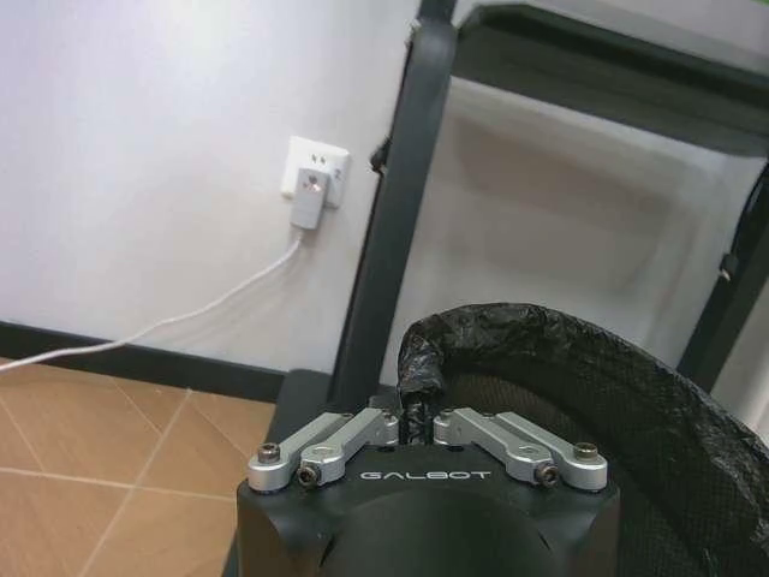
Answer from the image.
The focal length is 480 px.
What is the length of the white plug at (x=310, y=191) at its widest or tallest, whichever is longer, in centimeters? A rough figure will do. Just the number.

8

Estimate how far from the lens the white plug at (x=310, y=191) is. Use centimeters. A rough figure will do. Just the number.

67

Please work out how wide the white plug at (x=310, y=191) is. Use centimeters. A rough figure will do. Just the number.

4

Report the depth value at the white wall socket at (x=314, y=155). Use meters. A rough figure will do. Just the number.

0.69

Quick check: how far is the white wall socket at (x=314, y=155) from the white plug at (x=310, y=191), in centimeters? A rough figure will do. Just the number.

6

